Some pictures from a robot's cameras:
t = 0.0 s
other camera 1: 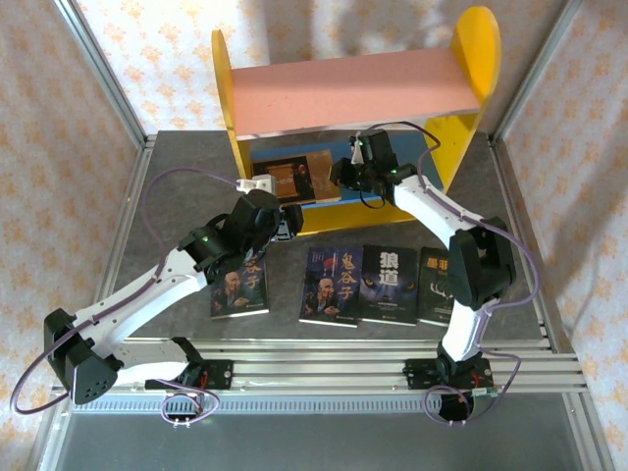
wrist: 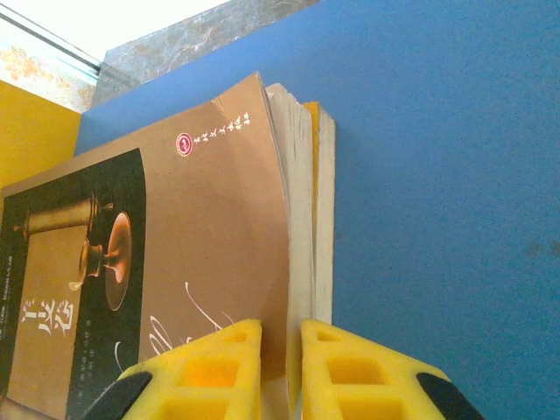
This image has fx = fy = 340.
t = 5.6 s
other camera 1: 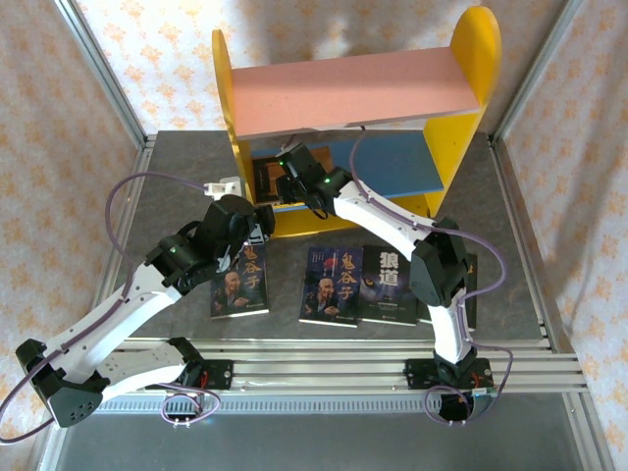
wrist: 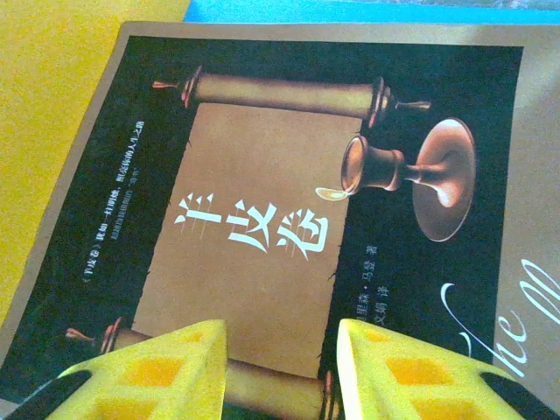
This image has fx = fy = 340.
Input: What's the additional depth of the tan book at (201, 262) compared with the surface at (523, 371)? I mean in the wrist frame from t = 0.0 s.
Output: Roughly 0.9 inches farther from the camera.
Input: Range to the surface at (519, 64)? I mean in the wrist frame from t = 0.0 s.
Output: 3.8 inches.
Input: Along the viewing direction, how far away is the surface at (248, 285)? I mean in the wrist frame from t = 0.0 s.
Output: The surface at (248, 285) sits about 3.6 inches away.
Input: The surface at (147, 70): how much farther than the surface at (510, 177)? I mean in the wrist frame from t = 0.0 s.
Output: 16.2 inches.
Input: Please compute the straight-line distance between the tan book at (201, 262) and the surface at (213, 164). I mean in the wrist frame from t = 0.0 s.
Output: The distance is about 1.2 inches.
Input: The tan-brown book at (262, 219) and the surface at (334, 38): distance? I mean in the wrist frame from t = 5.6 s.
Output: Best guess: 2.7 inches.
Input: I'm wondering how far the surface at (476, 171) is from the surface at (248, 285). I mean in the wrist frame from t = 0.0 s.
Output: 2.8 inches
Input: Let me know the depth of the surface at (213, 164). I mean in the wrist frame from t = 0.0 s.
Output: Close to 4.1 inches.
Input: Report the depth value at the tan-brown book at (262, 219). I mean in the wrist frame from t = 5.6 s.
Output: Somewhere near 4.2 inches.
